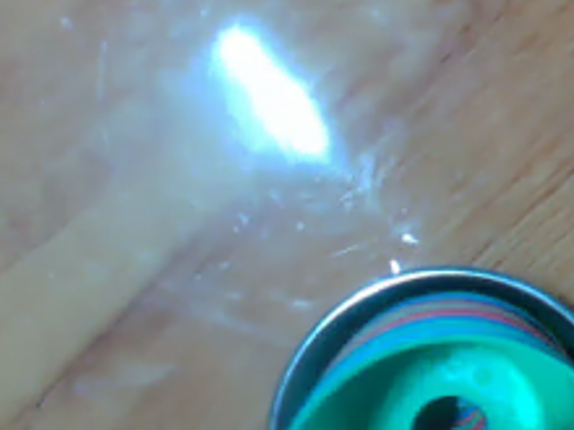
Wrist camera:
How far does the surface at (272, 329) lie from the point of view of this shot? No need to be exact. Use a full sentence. In this image, the depth of the surface at (272, 329) is roughly 43cm.
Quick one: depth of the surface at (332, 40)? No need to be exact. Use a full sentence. The photo places the surface at (332, 40) at a depth of 42cm.
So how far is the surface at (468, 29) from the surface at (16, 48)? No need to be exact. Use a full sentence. The Euclidean distance from the surface at (468, 29) to the surface at (16, 48) measures 16cm.
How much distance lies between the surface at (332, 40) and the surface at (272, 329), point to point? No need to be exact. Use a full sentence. In the real scene, the surface at (332, 40) and the surface at (272, 329) are separated by 11cm, point to point.
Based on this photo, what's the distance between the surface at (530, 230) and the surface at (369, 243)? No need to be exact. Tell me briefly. The surface at (530, 230) and the surface at (369, 243) are 6cm apart.
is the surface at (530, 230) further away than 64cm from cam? no
